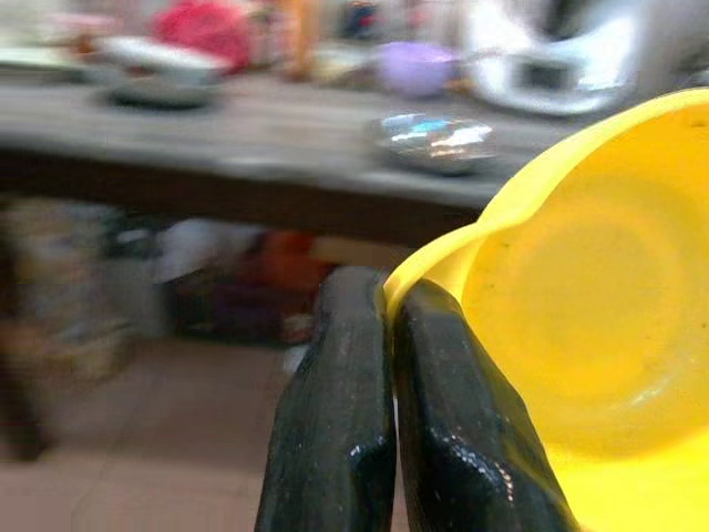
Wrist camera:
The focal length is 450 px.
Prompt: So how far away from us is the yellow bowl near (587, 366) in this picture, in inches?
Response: 5.6

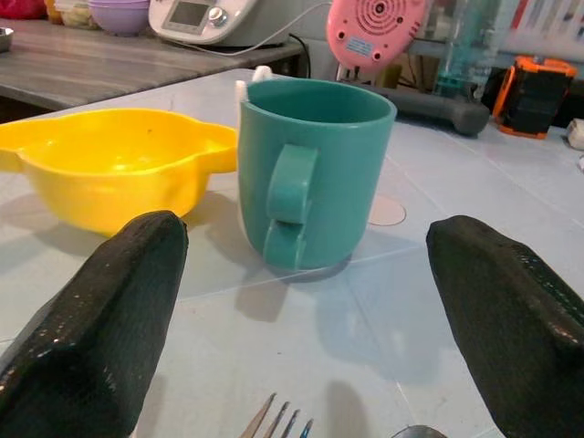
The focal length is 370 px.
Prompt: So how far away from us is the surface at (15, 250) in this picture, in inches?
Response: 8.2

